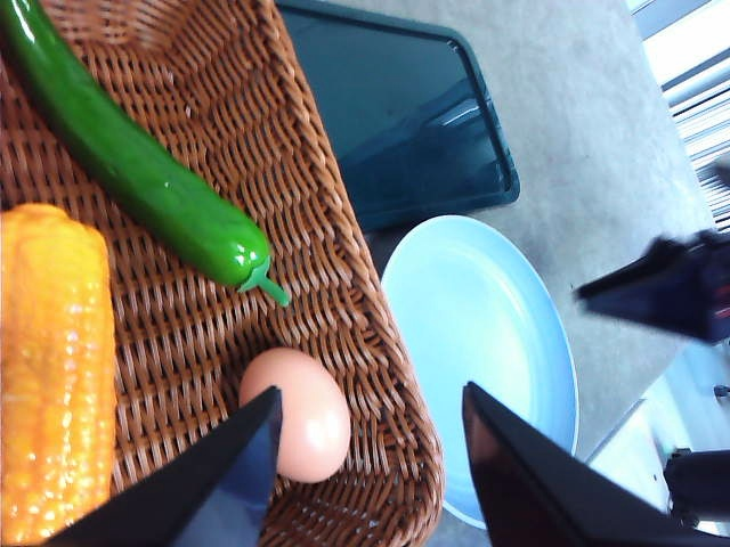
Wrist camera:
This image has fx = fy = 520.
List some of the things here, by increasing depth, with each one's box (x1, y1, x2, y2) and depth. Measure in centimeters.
- yellow corn cob: [0, 204, 115, 545]; 15.5 cm
- pink egg: [240, 348, 350, 483]; 21.7 cm
- green chili pepper: [0, 0, 290, 305]; 22.0 cm
- brown wicker basket: [0, 0, 444, 546]; 26.3 cm
- light blue plate: [382, 217, 578, 528]; 38.4 cm
- dark green tray: [277, 0, 519, 232]; 40.2 cm

